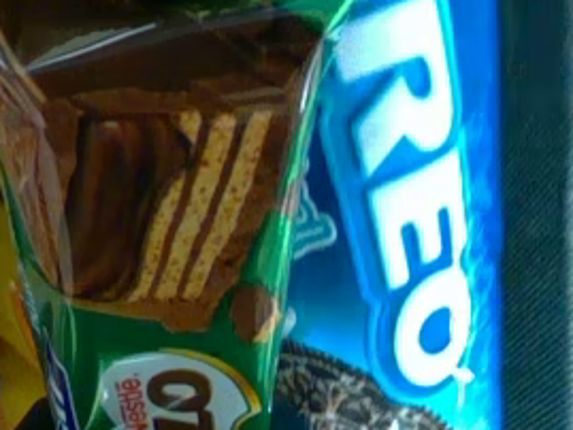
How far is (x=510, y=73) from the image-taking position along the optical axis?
0.372 ft

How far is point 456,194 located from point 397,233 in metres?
0.011

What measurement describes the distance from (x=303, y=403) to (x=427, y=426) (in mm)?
19

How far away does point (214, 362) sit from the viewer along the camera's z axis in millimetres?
65

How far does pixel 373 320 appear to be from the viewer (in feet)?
0.357

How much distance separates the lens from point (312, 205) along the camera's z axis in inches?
4.18

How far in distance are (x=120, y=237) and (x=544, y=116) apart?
8.0 cm

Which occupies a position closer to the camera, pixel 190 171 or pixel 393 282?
pixel 190 171

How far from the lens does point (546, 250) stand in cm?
11.9

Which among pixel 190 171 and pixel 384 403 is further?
pixel 384 403

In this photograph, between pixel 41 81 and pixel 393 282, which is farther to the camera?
pixel 393 282

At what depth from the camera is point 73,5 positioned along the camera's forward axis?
0.057 metres

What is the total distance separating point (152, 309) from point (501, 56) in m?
0.074

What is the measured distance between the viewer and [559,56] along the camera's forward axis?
11.3 cm

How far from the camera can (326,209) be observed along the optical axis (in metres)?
0.106

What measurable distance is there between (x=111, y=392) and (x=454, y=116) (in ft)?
0.217

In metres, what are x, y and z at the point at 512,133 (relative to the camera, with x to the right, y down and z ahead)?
(0.034, -0.013, 0.115)

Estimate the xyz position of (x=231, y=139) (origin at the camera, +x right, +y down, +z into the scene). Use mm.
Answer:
(-5, -6, 59)

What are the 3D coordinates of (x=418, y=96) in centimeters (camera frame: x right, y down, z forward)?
(1.8, -1.7, 10.3)

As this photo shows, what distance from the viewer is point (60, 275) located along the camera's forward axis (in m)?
0.059

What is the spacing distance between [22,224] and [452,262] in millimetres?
69
